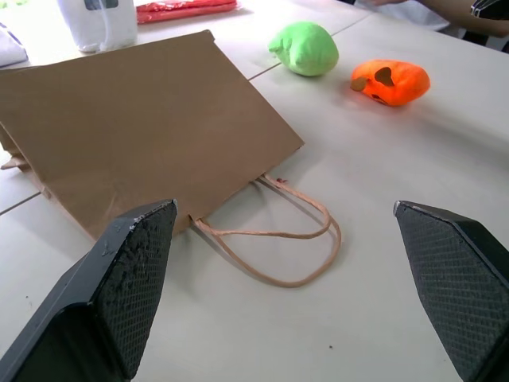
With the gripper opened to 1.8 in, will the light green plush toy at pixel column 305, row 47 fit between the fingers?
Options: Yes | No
No
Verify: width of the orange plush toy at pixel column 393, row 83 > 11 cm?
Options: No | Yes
No
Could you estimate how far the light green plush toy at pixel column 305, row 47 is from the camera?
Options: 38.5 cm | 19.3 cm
38.5 cm
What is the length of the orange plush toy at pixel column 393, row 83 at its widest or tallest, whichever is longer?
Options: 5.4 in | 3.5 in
3.5 in
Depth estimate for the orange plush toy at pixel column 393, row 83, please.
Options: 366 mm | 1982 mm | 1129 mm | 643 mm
366 mm
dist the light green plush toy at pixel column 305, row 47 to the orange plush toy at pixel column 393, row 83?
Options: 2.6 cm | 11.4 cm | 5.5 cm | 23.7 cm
11.4 cm
